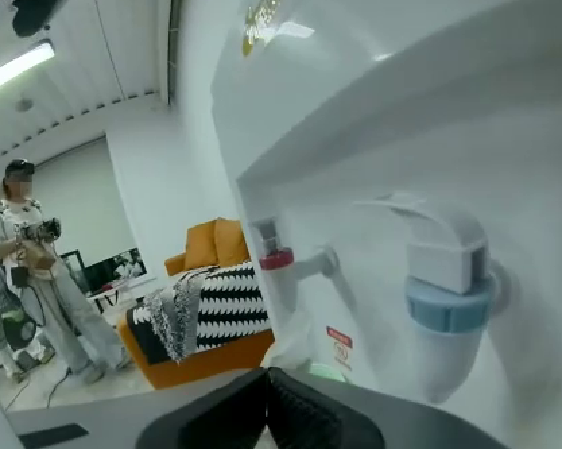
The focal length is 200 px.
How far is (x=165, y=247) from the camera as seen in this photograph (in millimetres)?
2598

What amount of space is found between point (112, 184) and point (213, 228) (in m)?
1.879

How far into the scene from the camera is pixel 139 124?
97.67 inches

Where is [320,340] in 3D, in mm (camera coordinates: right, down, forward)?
(44, 123, 193)

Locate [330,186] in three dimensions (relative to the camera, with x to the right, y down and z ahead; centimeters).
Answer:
(3.3, -2.6, 13.5)

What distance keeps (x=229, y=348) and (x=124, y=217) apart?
9.610ft

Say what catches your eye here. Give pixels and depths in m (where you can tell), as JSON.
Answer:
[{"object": "blue tap", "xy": [444, 291]}, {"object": "person", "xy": [33, 277]}, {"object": "red tap", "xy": [275, 258], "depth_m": 0.132}]

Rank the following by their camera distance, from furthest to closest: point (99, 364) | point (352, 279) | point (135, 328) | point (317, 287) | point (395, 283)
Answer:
point (99, 364) → point (135, 328) → point (317, 287) → point (352, 279) → point (395, 283)

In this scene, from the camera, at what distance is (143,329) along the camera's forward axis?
439 millimetres

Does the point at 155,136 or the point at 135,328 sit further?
the point at 155,136

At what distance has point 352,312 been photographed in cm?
14.2

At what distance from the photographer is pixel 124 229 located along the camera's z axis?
2.505 metres

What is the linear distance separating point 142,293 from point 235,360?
2723 millimetres

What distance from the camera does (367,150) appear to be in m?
0.104

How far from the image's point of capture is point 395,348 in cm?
10.7

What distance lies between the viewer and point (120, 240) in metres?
2.474

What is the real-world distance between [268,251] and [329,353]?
13.8 centimetres

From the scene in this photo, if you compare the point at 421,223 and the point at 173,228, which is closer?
the point at 421,223
